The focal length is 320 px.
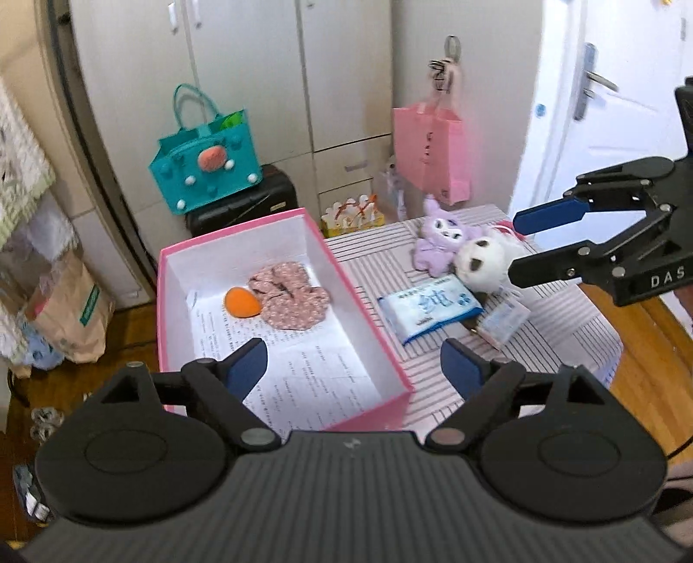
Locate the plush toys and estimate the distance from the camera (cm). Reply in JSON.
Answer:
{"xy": [468, 247], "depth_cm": 44.1}

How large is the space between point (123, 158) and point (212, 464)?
1.09 meters

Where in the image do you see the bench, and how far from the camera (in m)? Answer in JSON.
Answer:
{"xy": [563, 321], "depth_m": 0.405}

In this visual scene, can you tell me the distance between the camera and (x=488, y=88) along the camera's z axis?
2.275ft

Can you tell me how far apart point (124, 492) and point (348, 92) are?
1.21 meters

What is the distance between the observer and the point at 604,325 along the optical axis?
0.39m

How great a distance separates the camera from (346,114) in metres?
1.09

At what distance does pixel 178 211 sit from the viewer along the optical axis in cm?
83.9

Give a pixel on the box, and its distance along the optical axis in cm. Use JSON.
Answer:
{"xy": [368, 334], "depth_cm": 30.4}

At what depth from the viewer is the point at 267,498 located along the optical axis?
4.0cm

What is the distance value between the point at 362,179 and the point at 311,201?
0.24 meters

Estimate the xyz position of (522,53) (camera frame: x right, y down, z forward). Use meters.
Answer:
(0.391, -0.488, 0.541)

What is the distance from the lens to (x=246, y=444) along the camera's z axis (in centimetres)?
5.5

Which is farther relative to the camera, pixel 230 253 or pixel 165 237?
pixel 165 237

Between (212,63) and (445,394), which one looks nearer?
(445,394)

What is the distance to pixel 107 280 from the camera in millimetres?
1104

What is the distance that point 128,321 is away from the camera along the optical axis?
118.4cm

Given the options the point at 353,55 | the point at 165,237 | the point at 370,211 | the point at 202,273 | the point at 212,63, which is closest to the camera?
the point at 202,273

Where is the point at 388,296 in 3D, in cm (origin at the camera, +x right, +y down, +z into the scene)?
(5.1, 3.9, 44.2)

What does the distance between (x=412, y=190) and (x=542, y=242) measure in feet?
1.67
